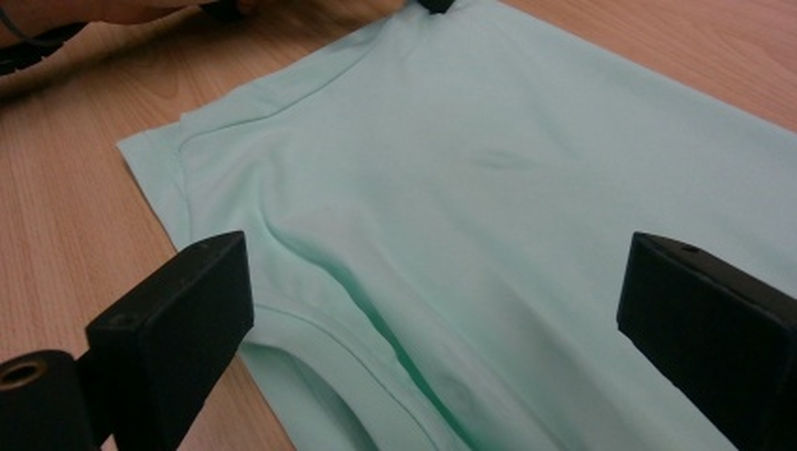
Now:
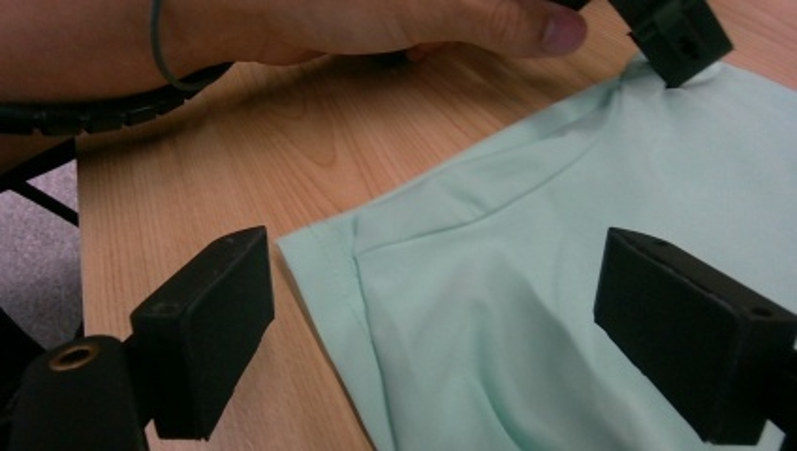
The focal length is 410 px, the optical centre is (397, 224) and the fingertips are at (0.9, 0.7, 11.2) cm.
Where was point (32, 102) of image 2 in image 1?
out of view
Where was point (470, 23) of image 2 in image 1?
out of view
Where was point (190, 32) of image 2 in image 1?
out of view
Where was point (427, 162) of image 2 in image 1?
[244, 81]
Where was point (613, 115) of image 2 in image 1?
[382, 34]
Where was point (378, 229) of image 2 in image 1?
[195, 125]
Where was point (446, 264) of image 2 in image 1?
[246, 143]
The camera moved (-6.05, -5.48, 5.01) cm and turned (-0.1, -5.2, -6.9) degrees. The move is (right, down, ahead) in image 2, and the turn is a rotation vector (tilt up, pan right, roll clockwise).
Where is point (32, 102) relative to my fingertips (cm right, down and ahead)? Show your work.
Match in image 1: out of view, so can't triangulate
Depth ≈ 15.6 cm
Right of the camera = (x - centre x) · depth / focal length = (32 - 397) · 15.6 / 410 = -13.9 cm
Down from the camera = (y - centre y) · depth / focal length = (102 - 224) · 15.6 / 410 = -4.6 cm
Offset = (right, down, depth) - fingertips = (-13.9, -4.6, 15.6) - (0.9, 0.7, 11.2) = (-14.8, -5.3, 4.4) cm
Between the fingers? no
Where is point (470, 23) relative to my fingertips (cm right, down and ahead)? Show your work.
Match in image 1: out of view, so can't triangulate
Depth ≈ 15.5 cm
Right of the camera = (x - centre x) · depth / focal length = (470 - 397) · 15.5 / 410 = 2.8 cm
Down from the camera = (y - centre y) · depth / focal length = (23 - 224) · 15.5 / 410 = -7.6 cm
Offset = (right, down, depth) - fingertips = (2.8, -7.6, 15.5) - (0.9, 0.7, 11.2) = (1.9, -8.3, 4.3) cm
Between the fingers? no
